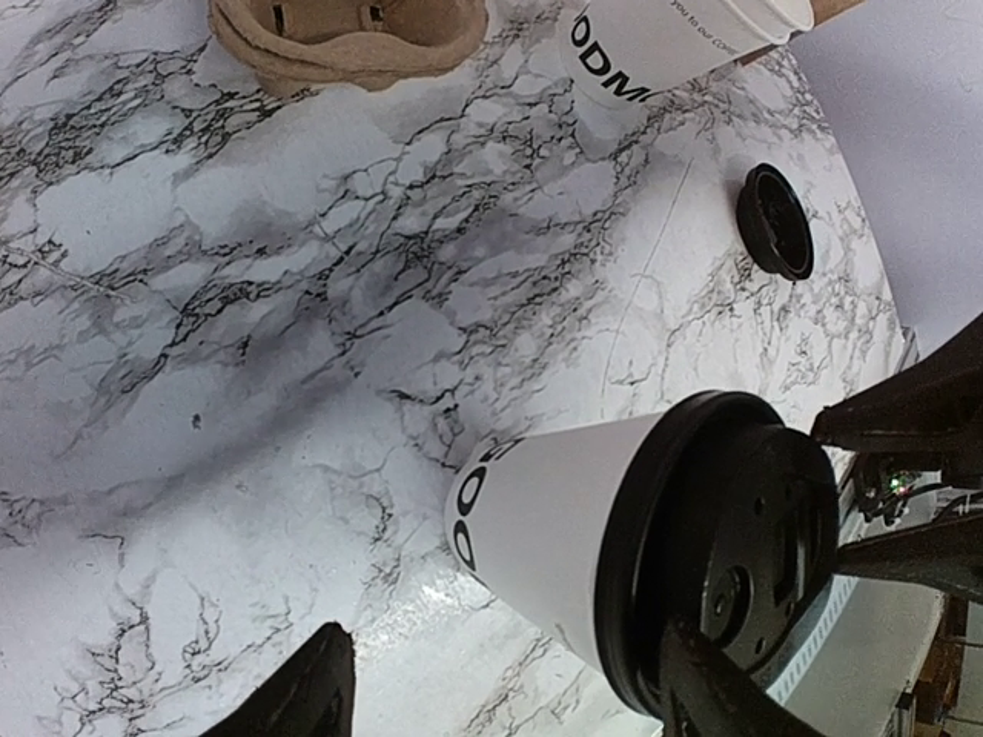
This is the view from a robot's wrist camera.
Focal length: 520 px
- Does the lidless white cup at column 625, row 49 lie left or right of the jaws? Tell me briefly.
- Pretty sure it's right.
- How far is the lidless white cup at column 625, row 49 beyond where the jaws currently end, along the gripper axis? Tell me briefly.
- 21.2cm in the pointing direction.
- How far above or below the gripper's pointing line is the lidless white cup at column 625, row 49 in the wrist camera image? Tell me briefly.
- Estimate: 14.7cm up.
